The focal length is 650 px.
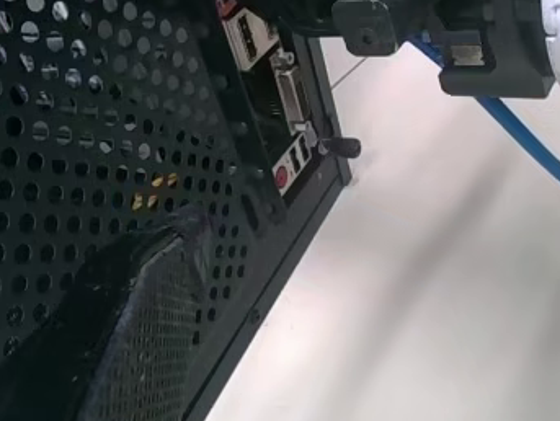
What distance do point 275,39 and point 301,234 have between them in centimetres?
8.7

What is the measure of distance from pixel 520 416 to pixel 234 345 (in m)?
0.108

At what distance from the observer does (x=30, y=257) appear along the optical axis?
175mm

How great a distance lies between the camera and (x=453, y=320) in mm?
245

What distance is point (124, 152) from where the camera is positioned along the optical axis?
0.656 ft

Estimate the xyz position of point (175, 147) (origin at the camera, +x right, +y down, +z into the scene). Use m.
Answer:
(-0.034, -0.021, 0.217)

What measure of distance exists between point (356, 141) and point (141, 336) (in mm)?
249

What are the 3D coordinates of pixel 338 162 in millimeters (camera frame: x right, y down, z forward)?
(29, -24, 316)

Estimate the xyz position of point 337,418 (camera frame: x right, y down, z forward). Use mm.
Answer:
(20, 73, 228)

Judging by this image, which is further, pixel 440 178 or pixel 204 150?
pixel 440 178

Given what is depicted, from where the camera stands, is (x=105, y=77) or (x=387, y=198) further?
(x=387, y=198)

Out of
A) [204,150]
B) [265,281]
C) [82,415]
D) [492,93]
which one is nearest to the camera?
[82,415]

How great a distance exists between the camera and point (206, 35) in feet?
0.732

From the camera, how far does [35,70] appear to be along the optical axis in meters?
0.169

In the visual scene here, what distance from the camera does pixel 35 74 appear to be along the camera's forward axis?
169mm

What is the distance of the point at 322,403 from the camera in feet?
0.769

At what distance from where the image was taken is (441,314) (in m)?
0.248

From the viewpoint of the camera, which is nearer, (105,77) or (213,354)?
(105,77)

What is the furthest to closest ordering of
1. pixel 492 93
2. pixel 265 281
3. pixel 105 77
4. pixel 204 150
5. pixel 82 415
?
pixel 265 281 > pixel 204 150 > pixel 105 77 > pixel 492 93 > pixel 82 415

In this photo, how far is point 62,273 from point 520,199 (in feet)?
0.637

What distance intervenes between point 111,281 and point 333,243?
222 mm

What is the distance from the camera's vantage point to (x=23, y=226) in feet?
0.572

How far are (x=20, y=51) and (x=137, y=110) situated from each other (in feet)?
0.138
